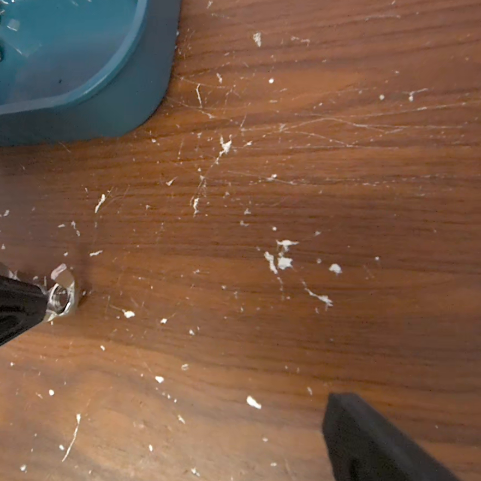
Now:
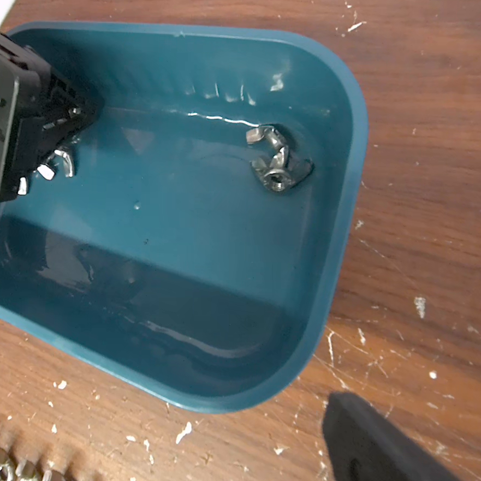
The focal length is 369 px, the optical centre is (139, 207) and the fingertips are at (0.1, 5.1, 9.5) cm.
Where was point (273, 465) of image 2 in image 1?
[167, 194]
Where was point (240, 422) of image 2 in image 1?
[140, 176]
